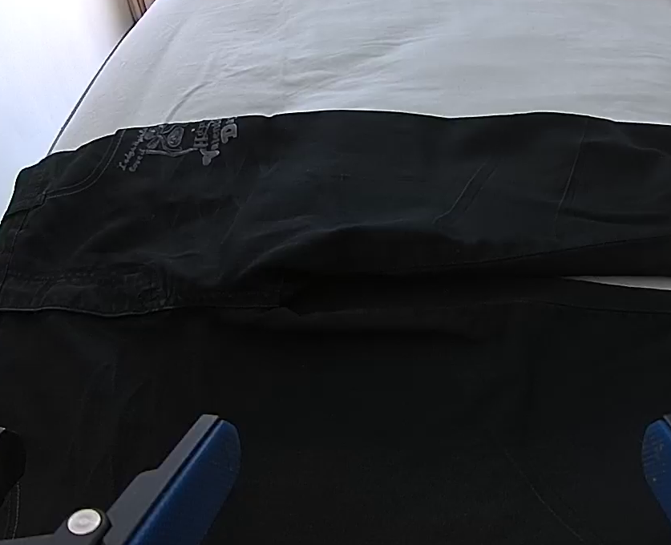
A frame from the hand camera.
Query: Tell me the distance between the camera and the point at (x=433, y=80). (in cm) Number only.
Result: 46
Query: Need the closer of the point at (x=526, y=66) and the point at (x=554, y=305) to the camera.
Result: point at (x=554, y=305)
Query: I'm trying to figure out if the point at (x=315, y=269) or the point at (x=208, y=204) is closer to the camera. Which?
Result: point at (x=315, y=269)
Query: Which of the point at (x=623, y=52) and the point at (x=472, y=221) is the camera farther from?
Result: point at (x=623, y=52)
